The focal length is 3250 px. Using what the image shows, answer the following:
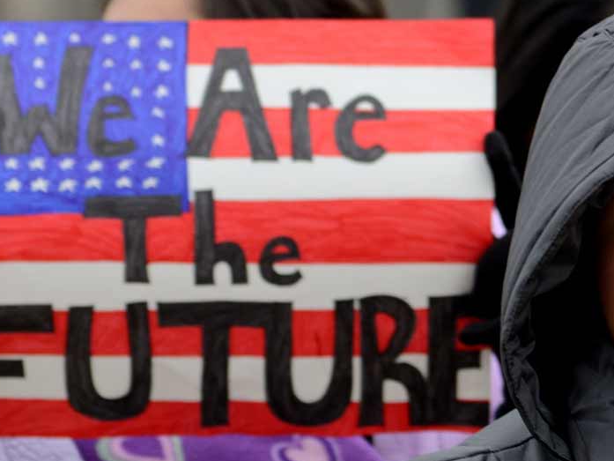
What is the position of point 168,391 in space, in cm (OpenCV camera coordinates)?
(-19, 22, 448)

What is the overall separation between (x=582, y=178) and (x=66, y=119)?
4.19 ft

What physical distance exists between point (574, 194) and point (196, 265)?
1156 millimetres

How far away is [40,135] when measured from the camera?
454 cm

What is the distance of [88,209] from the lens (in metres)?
4.51

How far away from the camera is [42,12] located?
2361 cm

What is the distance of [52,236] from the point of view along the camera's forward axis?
14.7 ft

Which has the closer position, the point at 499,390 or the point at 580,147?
the point at 580,147

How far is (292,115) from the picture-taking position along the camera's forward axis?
15.2 feet

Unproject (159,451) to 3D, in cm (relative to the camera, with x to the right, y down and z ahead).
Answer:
(-22, 33, 479)

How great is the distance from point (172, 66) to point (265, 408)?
20.2 inches

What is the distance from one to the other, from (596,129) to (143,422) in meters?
1.15

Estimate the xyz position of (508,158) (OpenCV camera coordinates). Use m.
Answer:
(0.29, -0.10, 4.65)

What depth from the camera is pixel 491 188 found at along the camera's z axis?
4617 mm

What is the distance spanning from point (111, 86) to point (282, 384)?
49cm

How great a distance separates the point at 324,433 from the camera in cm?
451

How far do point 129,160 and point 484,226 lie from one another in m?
0.51

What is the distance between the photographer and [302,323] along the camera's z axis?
450 cm

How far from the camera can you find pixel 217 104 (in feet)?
15.1

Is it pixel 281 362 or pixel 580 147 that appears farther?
pixel 281 362

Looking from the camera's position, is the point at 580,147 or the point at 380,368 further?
the point at 380,368
